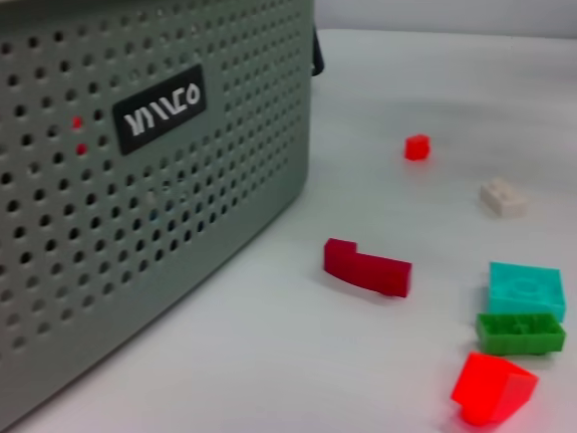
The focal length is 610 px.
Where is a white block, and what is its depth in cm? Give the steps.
Location: (504, 196)
Edges: (482, 183), (522, 214)
Span in pixels = √((522 - 482)² + (214 - 183)²) = 51 px
True span ≈ 3.3 cm
Depth = focal length × true span / span in pixels = 610 × 3.3 / 51 = 39.5 cm
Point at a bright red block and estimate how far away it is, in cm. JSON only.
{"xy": [493, 388], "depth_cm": 22.3}
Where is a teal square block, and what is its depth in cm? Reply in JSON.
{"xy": [526, 289], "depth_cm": 28.7}
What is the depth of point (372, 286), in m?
0.31
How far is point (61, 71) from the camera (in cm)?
21.4
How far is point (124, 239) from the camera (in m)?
0.26
